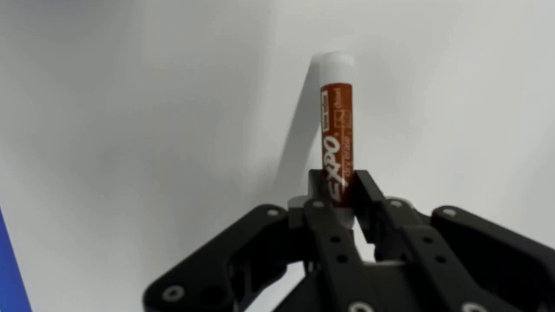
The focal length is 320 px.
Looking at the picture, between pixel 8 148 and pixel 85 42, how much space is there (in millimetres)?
84

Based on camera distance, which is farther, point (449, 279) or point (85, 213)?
point (85, 213)

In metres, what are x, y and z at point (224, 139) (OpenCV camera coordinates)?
(-0.034, -0.011, 0.198)

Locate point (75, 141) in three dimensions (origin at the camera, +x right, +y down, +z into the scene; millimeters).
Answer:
(-121, -10, 190)

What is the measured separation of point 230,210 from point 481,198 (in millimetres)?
185

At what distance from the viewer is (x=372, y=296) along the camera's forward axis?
73 millimetres

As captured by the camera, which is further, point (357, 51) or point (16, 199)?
point (16, 199)

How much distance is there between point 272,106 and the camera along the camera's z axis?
19.0 centimetres

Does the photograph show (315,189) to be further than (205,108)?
No

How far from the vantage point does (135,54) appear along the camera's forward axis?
0.169m

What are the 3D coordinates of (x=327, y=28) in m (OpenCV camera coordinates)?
(0.026, -0.070, 0.171)

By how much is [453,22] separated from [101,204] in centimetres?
24.2

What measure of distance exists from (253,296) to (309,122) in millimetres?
114

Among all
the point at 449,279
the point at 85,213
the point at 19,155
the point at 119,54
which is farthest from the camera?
the point at 85,213

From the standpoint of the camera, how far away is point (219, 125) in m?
0.193

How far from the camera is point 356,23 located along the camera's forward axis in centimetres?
17.1

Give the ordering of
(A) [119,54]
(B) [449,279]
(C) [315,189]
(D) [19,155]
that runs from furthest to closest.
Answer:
1. (D) [19,155]
2. (A) [119,54]
3. (C) [315,189]
4. (B) [449,279]

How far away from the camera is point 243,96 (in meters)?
0.185

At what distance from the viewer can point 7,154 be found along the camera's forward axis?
19.0 cm

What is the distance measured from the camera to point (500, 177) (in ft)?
0.755

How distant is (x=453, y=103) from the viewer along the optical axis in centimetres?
19.9

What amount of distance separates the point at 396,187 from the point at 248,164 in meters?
0.106

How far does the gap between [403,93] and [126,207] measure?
0.636 ft
